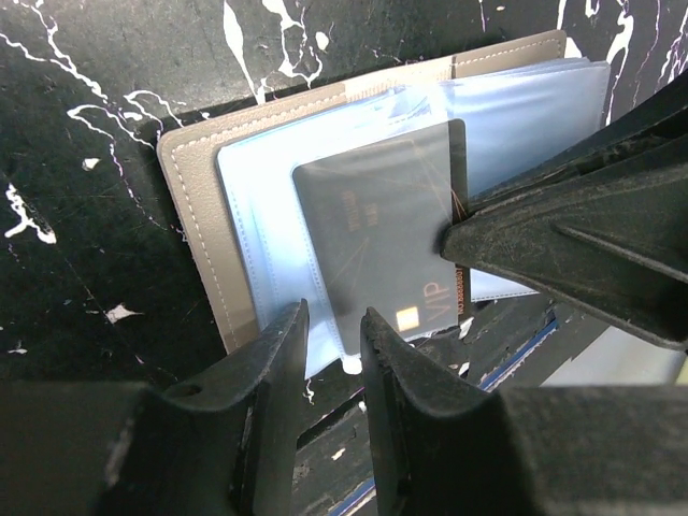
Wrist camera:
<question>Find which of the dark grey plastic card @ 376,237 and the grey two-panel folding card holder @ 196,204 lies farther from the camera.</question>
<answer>Probably the dark grey plastic card.</answer>
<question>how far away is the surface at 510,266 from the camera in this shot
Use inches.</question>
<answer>The camera is 5.5 inches from the surface at 510,266.</answer>
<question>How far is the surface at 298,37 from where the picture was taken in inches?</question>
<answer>Close to 4.6 inches.</answer>
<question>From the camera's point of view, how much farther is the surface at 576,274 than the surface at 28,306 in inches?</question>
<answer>Close to 1.1 inches.</answer>
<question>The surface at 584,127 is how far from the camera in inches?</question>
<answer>It's about 5.9 inches away.</answer>
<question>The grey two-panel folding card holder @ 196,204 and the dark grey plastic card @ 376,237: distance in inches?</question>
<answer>The distance is about 2.3 inches.</answer>
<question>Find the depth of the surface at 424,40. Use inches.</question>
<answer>Maybe 5.6 inches.</answer>
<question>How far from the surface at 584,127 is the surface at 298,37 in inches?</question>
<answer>The distance is about 4.1 inches.</answer>
